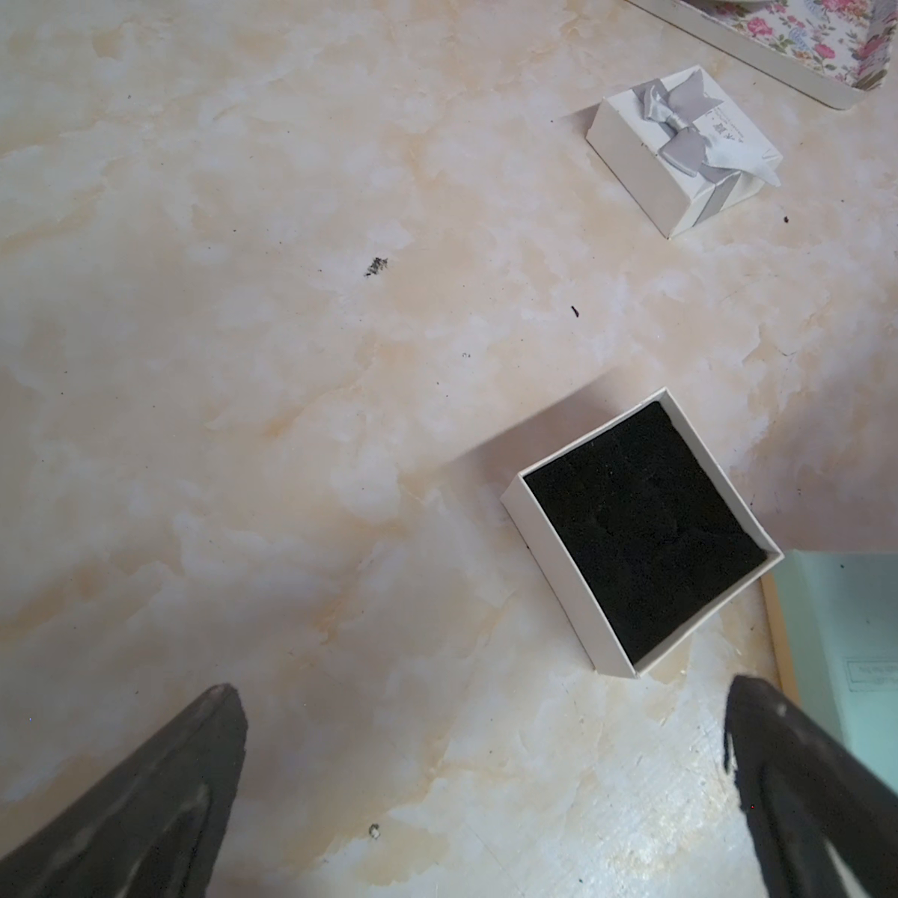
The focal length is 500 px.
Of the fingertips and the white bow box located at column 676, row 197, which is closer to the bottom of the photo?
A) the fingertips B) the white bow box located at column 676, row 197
A
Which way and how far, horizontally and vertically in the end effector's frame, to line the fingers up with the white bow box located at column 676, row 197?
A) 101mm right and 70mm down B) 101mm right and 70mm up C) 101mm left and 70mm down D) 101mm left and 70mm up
B
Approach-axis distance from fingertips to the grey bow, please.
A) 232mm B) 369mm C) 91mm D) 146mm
A
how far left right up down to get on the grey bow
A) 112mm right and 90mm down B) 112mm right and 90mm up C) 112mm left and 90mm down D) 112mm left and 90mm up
B
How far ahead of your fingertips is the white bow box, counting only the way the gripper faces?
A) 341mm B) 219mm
B
